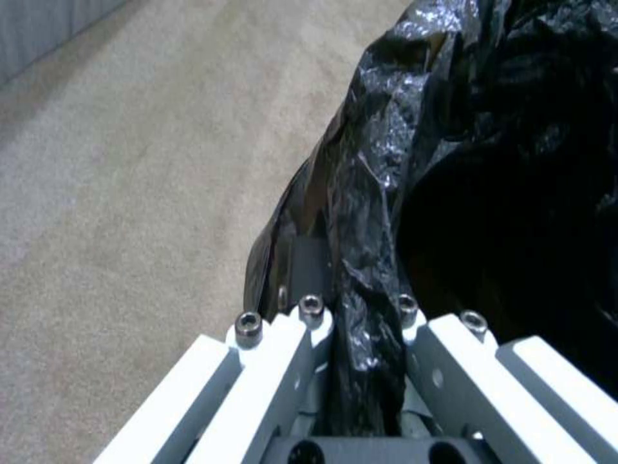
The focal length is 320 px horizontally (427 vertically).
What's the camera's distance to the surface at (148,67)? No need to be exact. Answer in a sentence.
The camera is 61 cm from the surface at (148,67).
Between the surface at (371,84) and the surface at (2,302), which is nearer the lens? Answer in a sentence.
The surface at (371,84) sits closer.
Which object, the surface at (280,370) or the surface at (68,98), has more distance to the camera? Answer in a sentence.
The surface at (68,98) is further away.
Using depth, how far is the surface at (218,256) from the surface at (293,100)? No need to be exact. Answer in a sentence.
The distance is about 38 cm.
